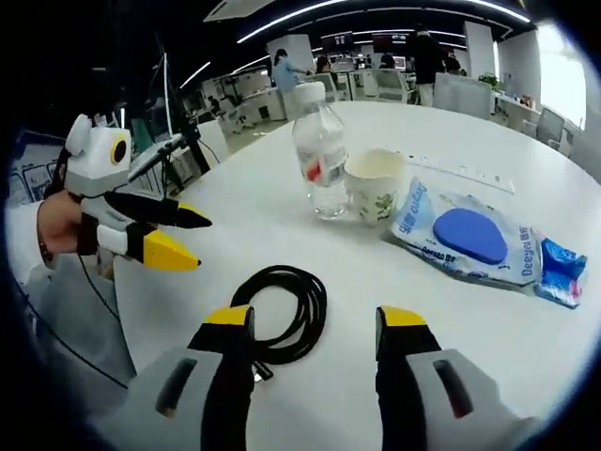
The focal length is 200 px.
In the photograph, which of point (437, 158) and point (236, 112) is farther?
point (236, 112)

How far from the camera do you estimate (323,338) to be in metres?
0.158

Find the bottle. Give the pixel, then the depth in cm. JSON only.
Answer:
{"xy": [319, 150], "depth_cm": 20.0}

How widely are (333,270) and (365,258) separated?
0.125ft

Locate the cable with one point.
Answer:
(281, 315)

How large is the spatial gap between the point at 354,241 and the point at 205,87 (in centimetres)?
577.6

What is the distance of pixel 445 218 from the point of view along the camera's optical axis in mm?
210

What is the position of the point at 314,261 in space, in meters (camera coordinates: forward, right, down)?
(0.227, 0.004, 0.050)

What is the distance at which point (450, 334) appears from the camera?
12.6cm

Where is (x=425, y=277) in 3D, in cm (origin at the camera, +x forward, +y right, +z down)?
(17.8, 12.1, 6.2)

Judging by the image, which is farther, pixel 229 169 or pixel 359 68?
pixel 359 68

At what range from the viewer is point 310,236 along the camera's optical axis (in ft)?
0.849

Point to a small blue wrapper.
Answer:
(562, 272)

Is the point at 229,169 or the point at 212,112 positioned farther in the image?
the point at 212,112

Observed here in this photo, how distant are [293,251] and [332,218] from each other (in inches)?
2.83

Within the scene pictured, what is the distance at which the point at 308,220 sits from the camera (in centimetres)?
28.3

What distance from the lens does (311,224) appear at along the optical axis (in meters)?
0.275

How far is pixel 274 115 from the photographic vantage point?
390.2cm

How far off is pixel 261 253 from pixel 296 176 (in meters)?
0.188

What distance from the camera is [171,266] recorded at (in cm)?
11.5

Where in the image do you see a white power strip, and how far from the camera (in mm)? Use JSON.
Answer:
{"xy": [460, 172], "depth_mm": 293}
